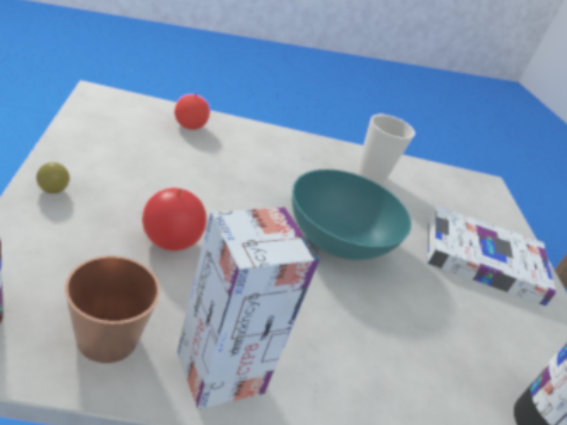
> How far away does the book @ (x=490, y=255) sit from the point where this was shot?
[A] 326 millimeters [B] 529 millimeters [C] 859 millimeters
C
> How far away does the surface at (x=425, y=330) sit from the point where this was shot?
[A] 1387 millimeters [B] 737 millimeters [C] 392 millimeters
B
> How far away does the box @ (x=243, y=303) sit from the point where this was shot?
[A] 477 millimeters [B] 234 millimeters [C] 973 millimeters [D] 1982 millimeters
A
